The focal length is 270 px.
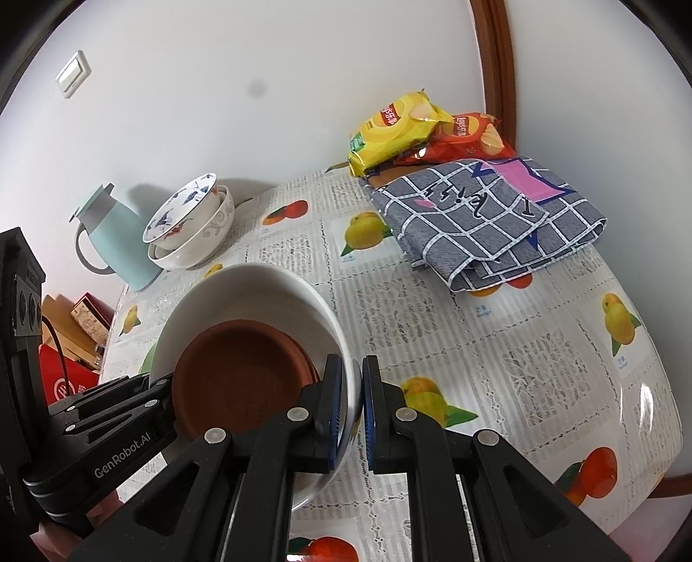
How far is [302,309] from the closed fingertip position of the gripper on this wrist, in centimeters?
3.9

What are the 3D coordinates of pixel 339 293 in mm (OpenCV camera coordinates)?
(-14, -1, 305)

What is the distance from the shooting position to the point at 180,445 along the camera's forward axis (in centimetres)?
10.4

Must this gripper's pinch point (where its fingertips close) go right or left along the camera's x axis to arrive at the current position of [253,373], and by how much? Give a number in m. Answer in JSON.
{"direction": "left", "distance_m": 0.050}

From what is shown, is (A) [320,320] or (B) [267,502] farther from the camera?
(A) [320,320]

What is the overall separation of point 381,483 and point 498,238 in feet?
0.867

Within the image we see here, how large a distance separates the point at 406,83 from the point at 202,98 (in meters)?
0.391

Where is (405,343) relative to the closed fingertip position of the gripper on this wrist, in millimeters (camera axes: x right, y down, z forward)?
(50, 11, 121)

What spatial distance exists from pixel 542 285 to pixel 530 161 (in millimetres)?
219

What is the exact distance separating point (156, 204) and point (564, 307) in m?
0.745

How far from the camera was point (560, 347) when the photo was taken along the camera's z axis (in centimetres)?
19.5

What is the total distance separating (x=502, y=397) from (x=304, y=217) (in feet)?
1.198

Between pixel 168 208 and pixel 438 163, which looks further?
pixel 168 208

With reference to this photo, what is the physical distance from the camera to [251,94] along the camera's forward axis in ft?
1.179

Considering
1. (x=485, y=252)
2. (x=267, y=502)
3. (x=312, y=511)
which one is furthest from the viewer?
(x=485, y=252)

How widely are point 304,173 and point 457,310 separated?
423mm

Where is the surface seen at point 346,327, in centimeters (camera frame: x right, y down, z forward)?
(-0.5, 3.4, 27.8)

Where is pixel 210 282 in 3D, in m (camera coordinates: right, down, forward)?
(-0.076, -0.007, 0.130)

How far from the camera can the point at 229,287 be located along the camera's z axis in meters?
0.134

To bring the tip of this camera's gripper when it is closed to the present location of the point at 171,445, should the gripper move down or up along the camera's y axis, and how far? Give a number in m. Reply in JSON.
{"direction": "down", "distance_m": 0.043}

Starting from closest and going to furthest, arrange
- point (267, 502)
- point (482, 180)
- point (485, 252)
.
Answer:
point (267, 502)
point (485, 252)
point (482, 180)

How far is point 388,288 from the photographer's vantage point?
289 millimetres

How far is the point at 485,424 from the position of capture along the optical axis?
0.185 metres

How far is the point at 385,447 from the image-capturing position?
6.8cm

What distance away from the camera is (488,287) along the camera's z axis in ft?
0.799

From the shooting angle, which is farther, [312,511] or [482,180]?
[482,180]

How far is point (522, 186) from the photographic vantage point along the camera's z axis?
27.4 cm
